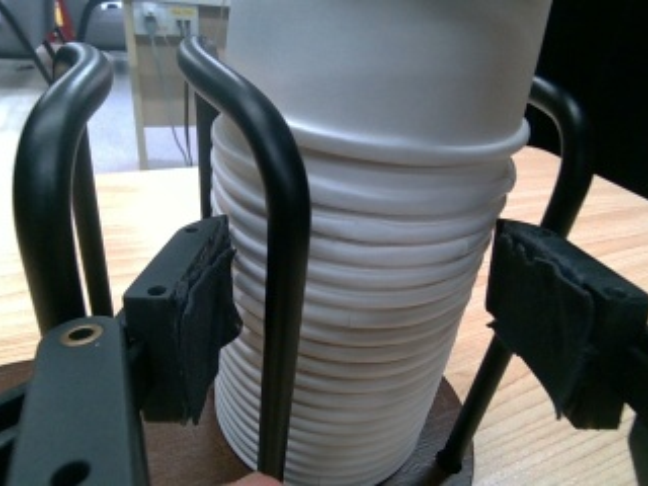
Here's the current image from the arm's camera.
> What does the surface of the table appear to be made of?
The table surface appears to be made of wood or a wood-effect material.
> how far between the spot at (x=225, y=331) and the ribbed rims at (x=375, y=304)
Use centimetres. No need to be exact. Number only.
3
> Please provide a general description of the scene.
A stack of white cups stands in a holder with curved black bars and a round dark base, on a light tabletop. The two black jaws of a gripper are positioned on either side of the stack. A power outlet with cables plugged in is visible in the background.
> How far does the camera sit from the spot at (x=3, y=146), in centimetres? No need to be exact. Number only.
186
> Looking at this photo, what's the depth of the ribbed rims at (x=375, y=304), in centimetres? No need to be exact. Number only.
9
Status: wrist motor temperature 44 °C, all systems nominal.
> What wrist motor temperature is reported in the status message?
44 °C
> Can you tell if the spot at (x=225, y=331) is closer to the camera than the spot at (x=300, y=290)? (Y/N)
N
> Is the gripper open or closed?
The gripper is open.
